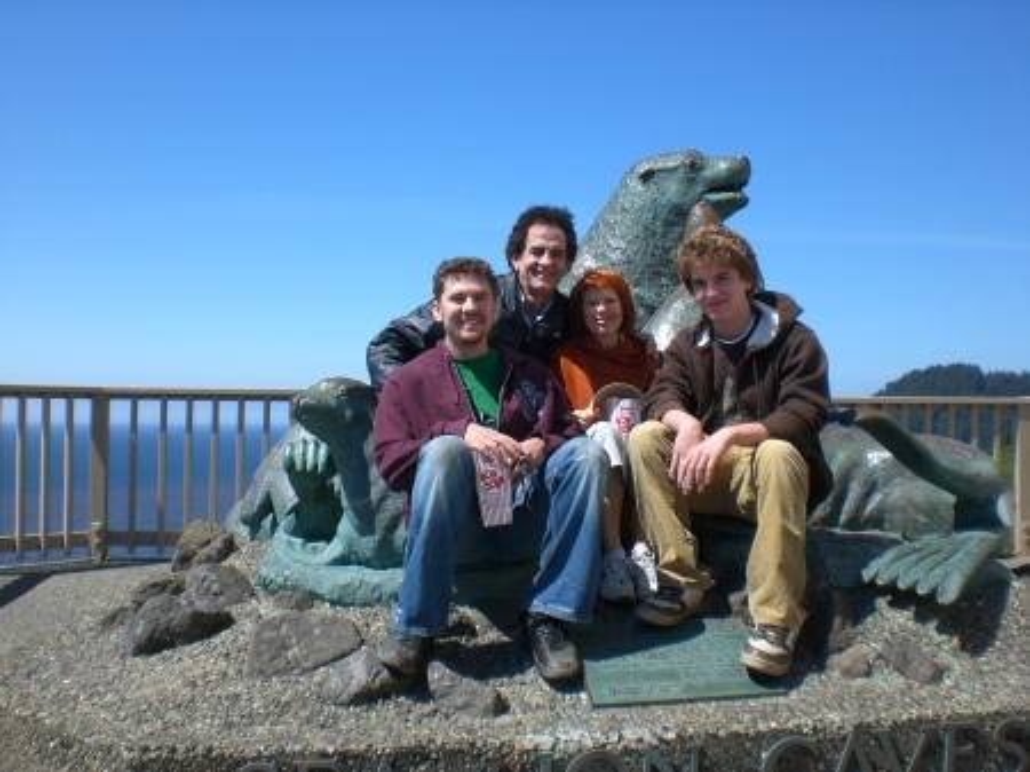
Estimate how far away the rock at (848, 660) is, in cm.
313.1
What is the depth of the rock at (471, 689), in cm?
293.6
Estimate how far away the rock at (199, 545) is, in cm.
463.3
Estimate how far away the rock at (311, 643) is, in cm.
327.3
